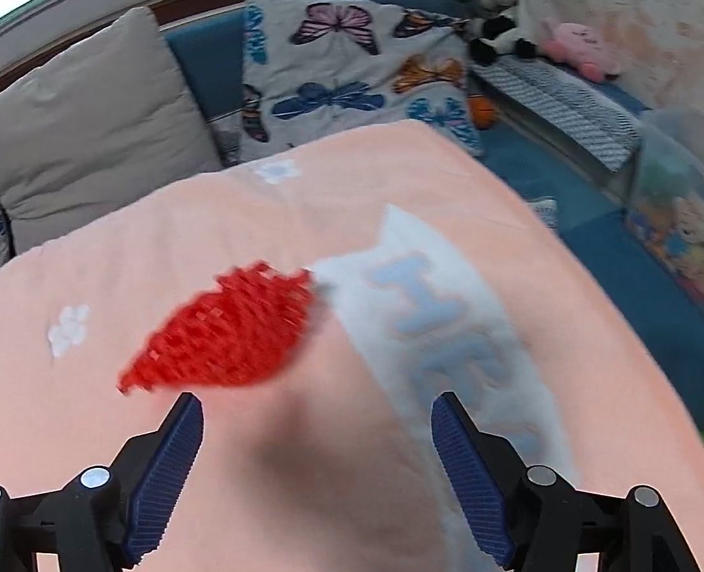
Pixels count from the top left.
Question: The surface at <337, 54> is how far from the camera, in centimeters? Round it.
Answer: 83

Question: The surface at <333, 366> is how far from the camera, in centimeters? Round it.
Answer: 21

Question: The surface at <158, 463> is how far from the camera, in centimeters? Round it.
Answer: 8

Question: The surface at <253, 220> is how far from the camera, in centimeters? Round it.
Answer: 29

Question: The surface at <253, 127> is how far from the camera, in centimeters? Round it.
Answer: 88

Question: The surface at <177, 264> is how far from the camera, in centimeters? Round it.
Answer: 26

